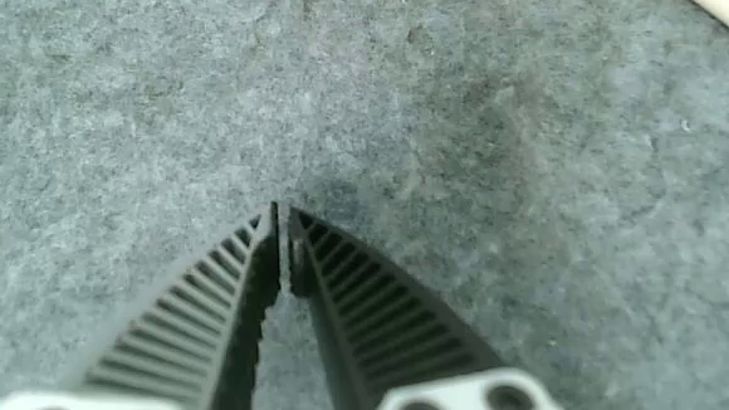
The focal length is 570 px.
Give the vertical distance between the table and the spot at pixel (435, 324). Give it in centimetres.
5.7

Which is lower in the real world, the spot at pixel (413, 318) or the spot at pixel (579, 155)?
spot at pixel (579, 155)

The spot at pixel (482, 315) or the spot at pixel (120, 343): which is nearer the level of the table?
spot at pixel (482, 315)

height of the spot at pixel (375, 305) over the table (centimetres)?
5.1

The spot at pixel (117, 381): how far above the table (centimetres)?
6.5

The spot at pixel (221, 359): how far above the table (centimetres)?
6.2

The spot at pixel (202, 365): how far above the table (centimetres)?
6.3

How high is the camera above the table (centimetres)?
15.4

